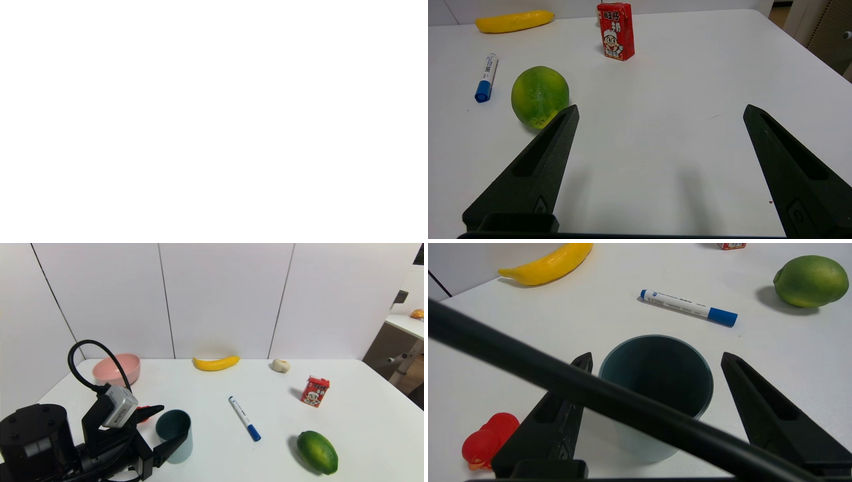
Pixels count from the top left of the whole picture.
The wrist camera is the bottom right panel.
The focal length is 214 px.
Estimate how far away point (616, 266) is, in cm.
39.2
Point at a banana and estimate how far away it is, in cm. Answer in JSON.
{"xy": [550, 264], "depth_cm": 35.0}
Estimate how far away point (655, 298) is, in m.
0.319
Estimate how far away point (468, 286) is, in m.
0.361
